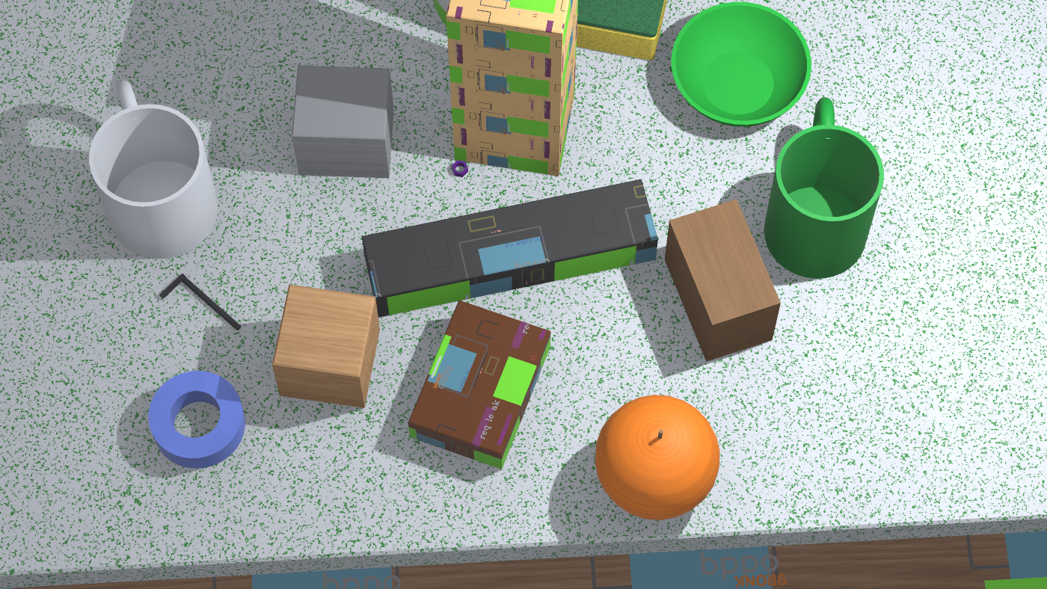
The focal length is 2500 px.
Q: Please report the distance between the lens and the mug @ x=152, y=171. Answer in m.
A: 1.69
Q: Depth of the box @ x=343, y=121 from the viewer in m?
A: 1.64
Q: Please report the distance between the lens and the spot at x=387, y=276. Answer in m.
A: 1.62
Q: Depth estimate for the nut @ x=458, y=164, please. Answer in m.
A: 1.69
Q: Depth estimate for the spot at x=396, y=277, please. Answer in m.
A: 1.62
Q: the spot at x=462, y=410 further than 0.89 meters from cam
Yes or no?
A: Yes
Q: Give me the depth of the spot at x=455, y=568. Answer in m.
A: 2.27
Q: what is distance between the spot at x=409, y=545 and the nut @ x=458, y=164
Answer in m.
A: 0.27
